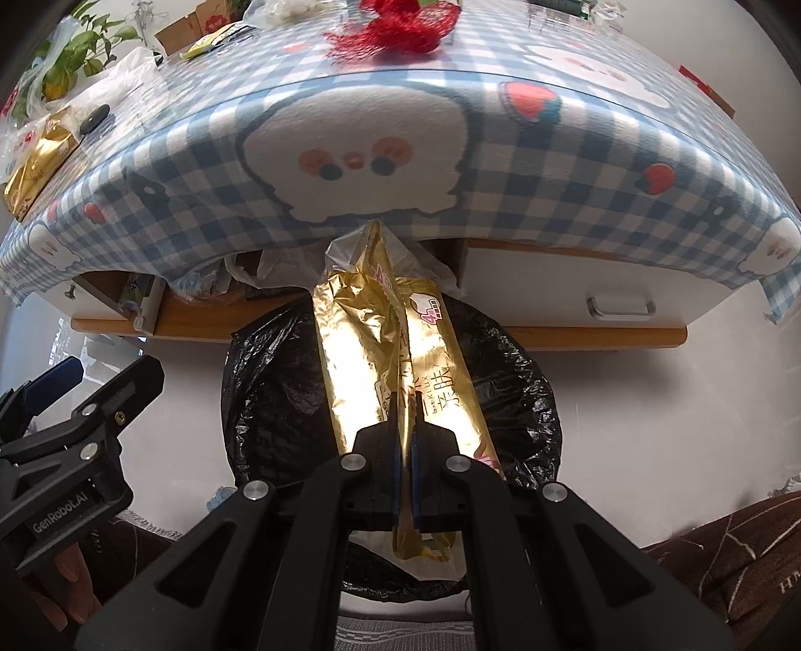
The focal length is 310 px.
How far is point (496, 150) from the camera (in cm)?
11.0
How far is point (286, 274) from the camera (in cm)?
34.2
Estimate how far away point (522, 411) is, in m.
0.248
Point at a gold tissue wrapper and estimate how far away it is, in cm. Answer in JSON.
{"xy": [385, 331], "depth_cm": 13.9}
